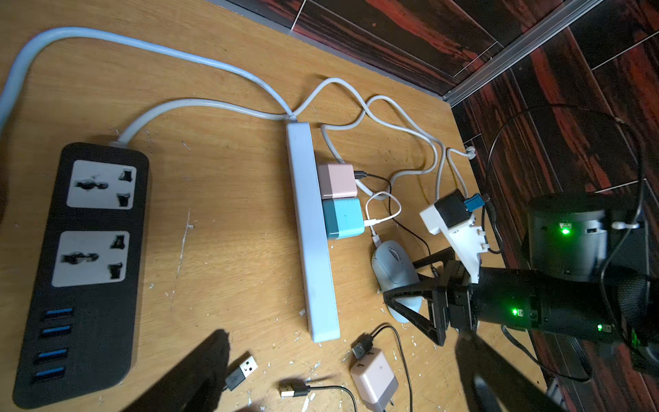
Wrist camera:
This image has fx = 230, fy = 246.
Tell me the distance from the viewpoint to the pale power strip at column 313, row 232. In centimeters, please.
Roughly 23.9 cm from the viewpoint.
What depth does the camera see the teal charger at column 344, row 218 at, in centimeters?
About 25.4 cm.
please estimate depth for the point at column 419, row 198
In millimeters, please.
445 mm from the camera.
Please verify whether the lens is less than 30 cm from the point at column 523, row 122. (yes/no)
No
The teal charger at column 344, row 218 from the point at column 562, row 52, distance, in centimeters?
Close to 62.6 cm.
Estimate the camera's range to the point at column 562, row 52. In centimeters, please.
That's 49.7 cm.
